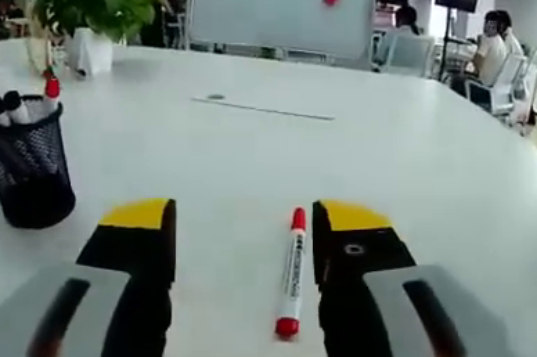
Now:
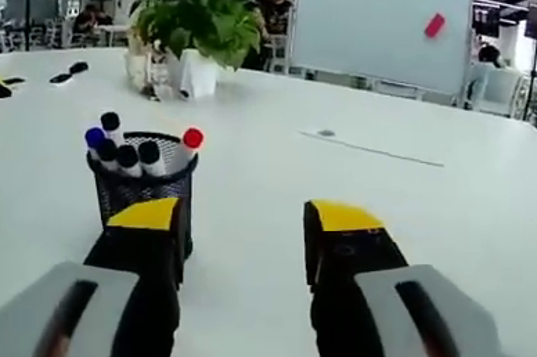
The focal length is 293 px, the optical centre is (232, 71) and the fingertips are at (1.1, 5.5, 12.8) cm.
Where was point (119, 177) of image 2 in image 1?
out of view
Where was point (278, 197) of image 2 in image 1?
[179, 161]
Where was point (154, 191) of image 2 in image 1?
[20, 137]
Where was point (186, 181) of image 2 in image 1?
[53, 129]
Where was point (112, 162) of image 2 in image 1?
out of view
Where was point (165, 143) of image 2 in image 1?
[38, 100]
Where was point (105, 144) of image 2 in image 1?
out of view
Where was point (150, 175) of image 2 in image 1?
[17, 123]
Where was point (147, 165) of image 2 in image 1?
[12, 112]
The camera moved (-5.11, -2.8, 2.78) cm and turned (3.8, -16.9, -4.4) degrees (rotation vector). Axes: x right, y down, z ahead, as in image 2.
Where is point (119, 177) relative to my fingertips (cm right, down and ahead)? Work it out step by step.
In image 1: out of view, so can't triangulate
Depth by eye ≈ 17.2 cm
Right of the camera ≈ -7.4 cm
Down from the camera ≈ 7.0 cm
From the fingertips = (right, down, depth) - fingertips = (-7.4, 7.0, 17.2) - (1.1, 5.5, 12.8) = (-8.5, 1.5, 4.4) cm
Between the fingers? no
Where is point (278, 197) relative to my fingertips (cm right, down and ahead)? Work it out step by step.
In image 1: (179, 161)
Lens distortion: too large to triangulate
Depth by eye ≈ 33.4 cm
Right of the camera ≈ 5.7 cm
Down from the camera ≈ 15.5 cm
From the fingertips = (right, down, depth) - fingertips = (5.7, 15.5, 33.4) - (1.1, 5.5, 12.8) = (4.6, 10.0, 20.6) cm
Between the fingers? no
